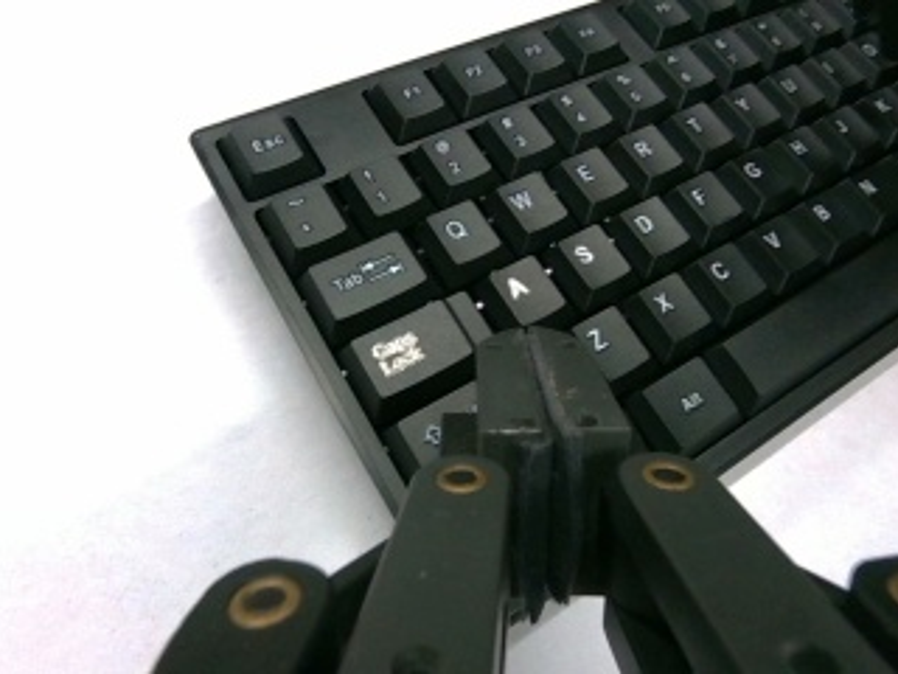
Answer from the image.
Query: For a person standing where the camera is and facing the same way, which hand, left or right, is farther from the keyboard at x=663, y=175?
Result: Left
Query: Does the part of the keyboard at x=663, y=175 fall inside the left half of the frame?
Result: No
